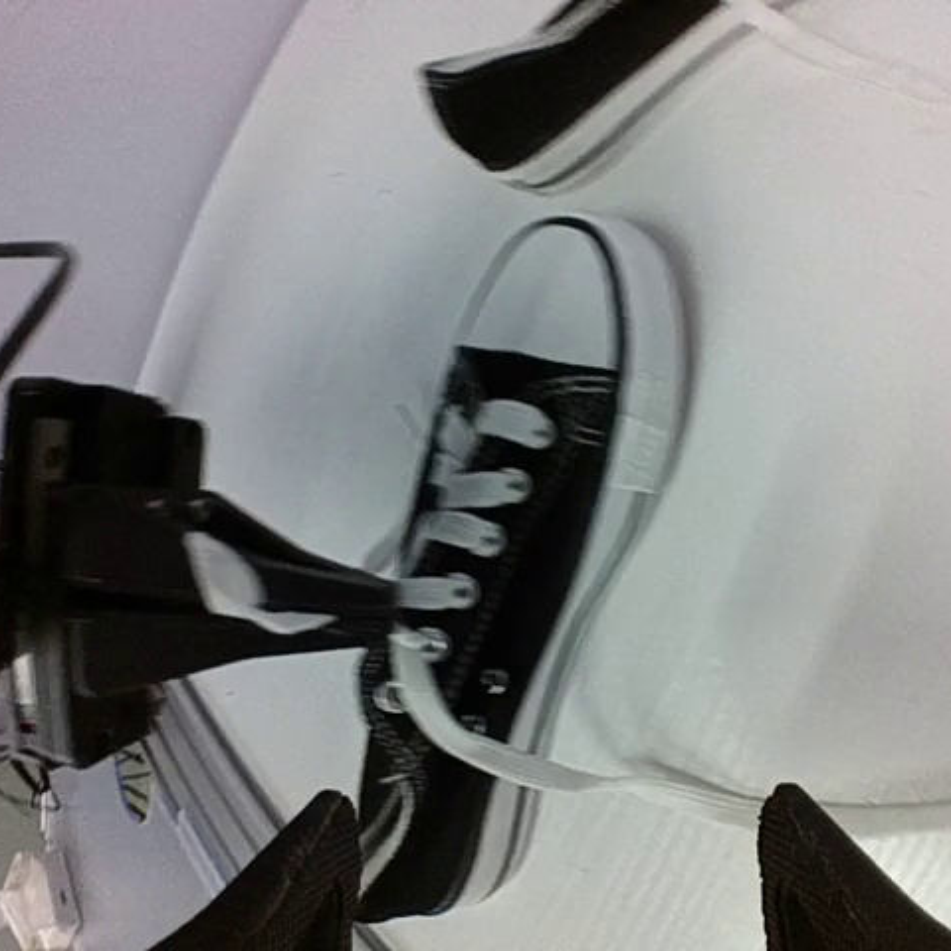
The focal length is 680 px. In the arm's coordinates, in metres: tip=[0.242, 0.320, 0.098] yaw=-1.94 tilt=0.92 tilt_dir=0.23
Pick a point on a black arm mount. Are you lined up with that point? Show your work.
Black arm mount: at (80, 589)
Where the gripper would land if it went straight down: (790, 736)
Error right in the image ≈ -0.109 m
Error up in the image ≈ 0.035 m
Image right, in the arm's axes = (cos(yaw), sin(yaw)) = (cos(-1.94), sin(-1.94)) = (-0.361, -0.933)
Image up, in the arm's axes = (-sin(yaw), cos(yaw)) = (0.933, -0.361)
Move = error right × image right + error up × image up = -0.109 × (-0.361, -0.933) + 0.035 × (0.933, -0.361) = (0.072, 0.089) m
New position = tip + move = (0.242, 0.320) + (0.072, 0.089) = (0.314, 0.409) m
Distance to move = √(0.072² + 0.089²) = 0.114 m
Lined up (within 0.02 m)? 0.114 ≥ 0.02, so no
